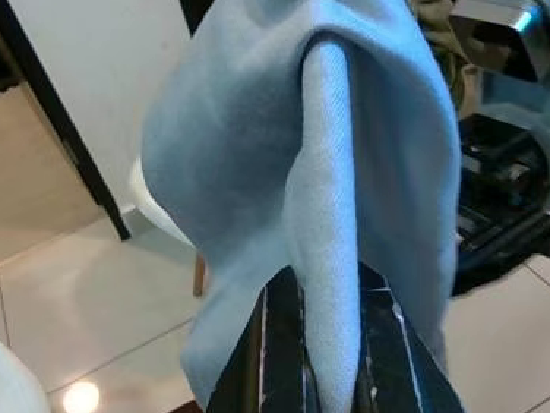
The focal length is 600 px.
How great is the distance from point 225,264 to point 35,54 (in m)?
1.068

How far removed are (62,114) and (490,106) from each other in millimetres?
989

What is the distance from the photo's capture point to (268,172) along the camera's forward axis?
124 mm

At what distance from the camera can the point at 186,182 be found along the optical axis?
137 mm

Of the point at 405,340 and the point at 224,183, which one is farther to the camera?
the point at 224,183

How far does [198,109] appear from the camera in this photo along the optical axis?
0.142 meters

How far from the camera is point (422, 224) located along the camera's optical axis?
0.375 ft

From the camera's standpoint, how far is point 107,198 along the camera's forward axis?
1240mm

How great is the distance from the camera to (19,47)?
41.90 inches

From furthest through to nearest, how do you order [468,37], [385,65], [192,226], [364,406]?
1. [468,37]
2. [192,226]
3. [385,65]
4. [364,406]

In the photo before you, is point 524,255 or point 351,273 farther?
point 524,255

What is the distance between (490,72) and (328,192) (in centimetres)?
23.4

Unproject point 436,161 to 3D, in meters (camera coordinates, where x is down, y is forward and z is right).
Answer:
(-0.008, 0.105, 0.029)

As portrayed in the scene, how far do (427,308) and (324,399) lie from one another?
0.058 m

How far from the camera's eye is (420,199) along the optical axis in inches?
4.38

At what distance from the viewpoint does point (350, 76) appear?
96 millimetres

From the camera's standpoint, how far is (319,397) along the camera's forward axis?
7.1 cm

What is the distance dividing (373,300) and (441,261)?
0.041m

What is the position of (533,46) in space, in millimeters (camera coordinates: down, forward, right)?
(-68, 251, 110)

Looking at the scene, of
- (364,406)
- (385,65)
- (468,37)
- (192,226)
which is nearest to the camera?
(364,406)

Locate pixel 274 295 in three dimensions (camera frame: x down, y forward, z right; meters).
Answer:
(0.012, 0.083, 0.000)

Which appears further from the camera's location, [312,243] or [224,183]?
[224,183]
